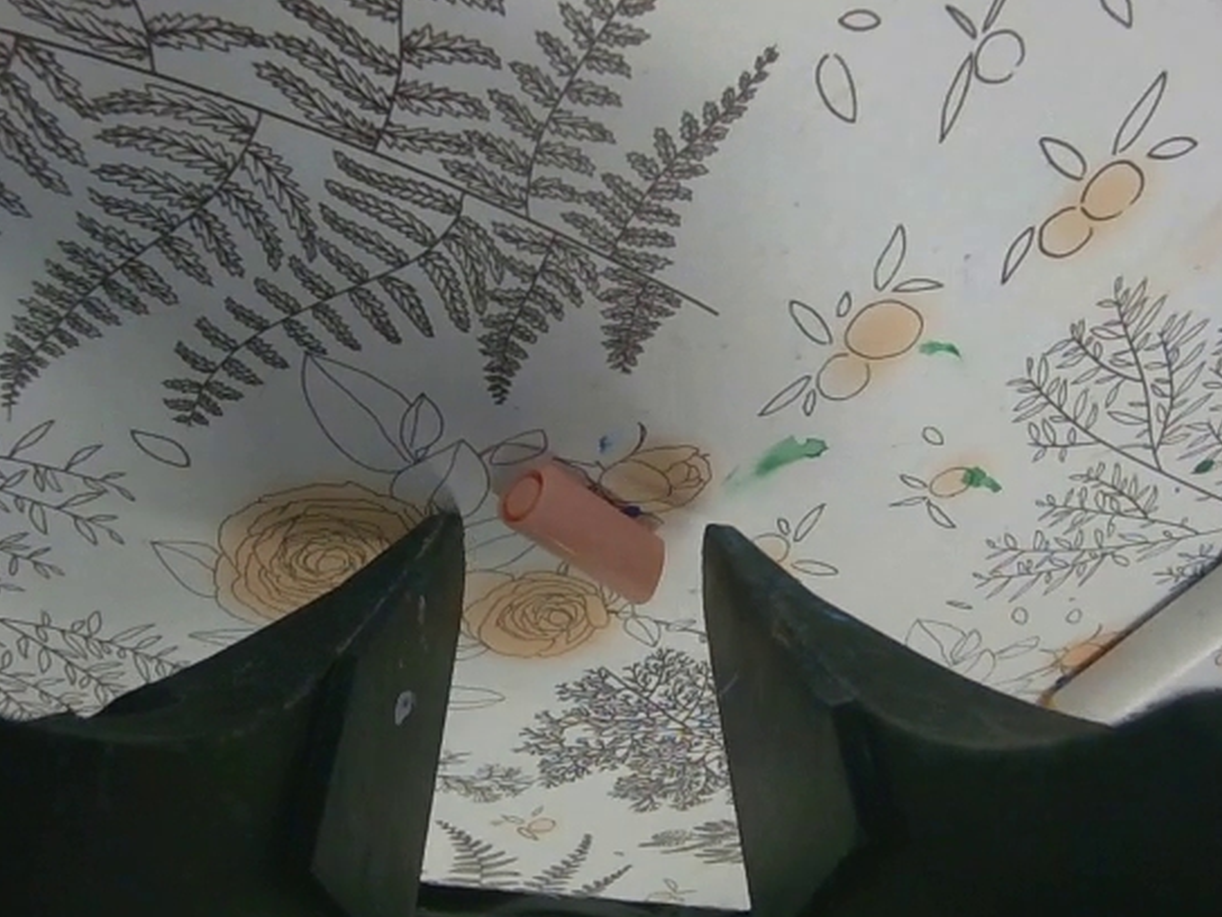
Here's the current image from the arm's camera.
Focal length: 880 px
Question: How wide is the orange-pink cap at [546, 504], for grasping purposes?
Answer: Approximately 1.2 centimeters

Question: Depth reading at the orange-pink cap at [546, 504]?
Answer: Approximately 14.2 centimeters

